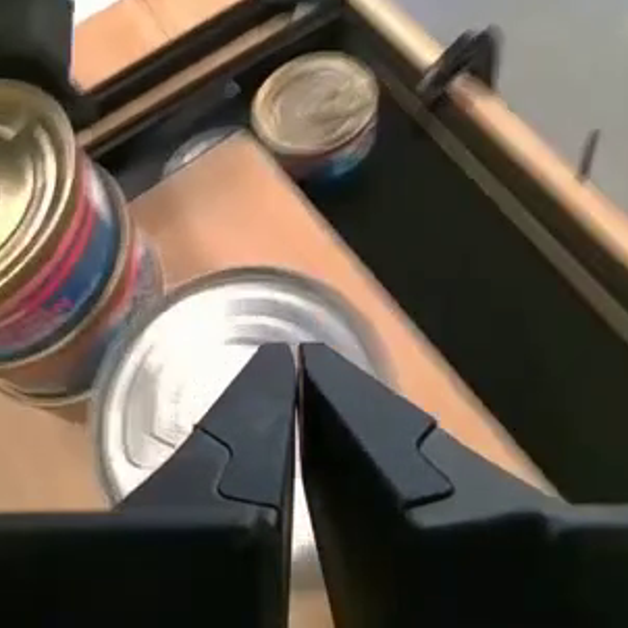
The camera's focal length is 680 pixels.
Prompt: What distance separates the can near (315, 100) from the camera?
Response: About 48.3 cm

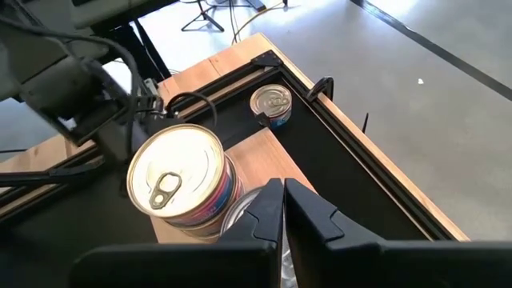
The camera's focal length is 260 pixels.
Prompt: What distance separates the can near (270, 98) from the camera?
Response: About 54.5 cm

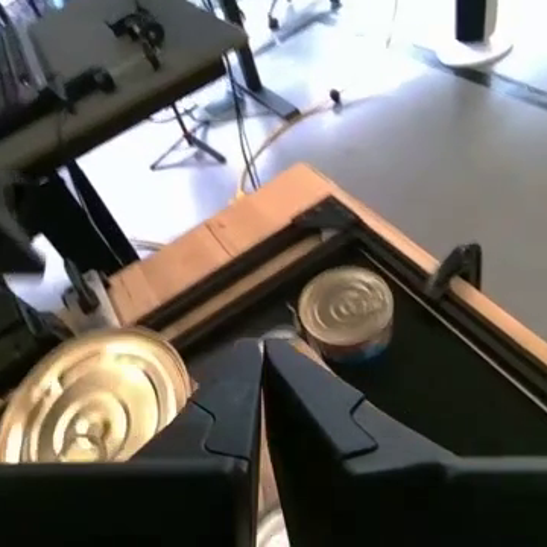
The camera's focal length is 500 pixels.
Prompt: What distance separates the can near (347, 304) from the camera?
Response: About 47.0 cm

